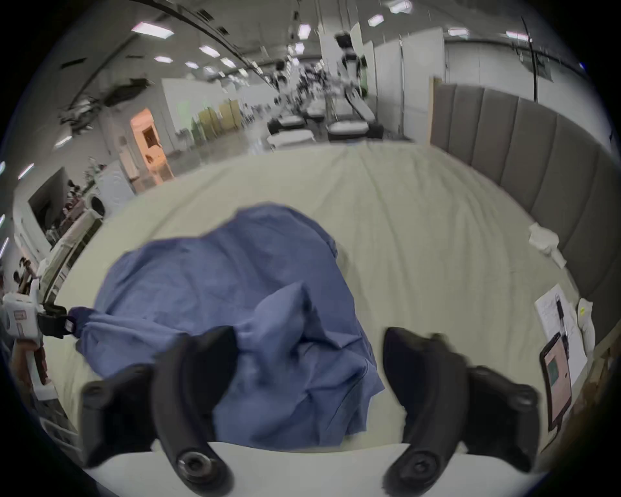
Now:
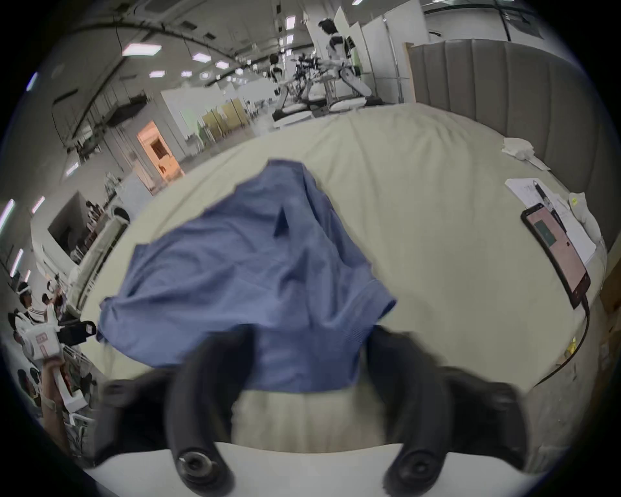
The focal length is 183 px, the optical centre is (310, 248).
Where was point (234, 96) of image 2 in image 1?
[234, 97]
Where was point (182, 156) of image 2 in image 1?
[171, 150]
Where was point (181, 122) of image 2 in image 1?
[176, 114]
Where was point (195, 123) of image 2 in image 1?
[189, 118]
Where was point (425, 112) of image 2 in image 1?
[446, 164]
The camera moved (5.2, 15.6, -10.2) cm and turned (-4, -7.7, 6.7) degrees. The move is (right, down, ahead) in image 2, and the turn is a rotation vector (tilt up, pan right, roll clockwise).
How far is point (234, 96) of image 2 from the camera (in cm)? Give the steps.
Same point in image 1: (234, 97)
Lens distortion: too large to triangulate
Estimated depth: about 514.7 cm
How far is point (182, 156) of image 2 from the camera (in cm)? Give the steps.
Same point in image 1: (171, 150)
Lens distortion: too large to triangulate
Estimated depth: about 528.3 cm
